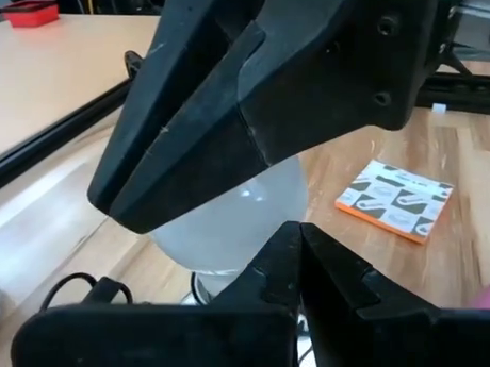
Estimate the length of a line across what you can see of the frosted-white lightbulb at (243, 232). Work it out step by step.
Physical size ~ 5.0 cm
Edge pixels: (182, 265), (307, 199)
Size in pixels = sqrt((307 - 182)**2 + (265 - 199)**2) = 141 px
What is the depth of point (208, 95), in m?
0.08
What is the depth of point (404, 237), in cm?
26.6
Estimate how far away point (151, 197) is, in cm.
8.8
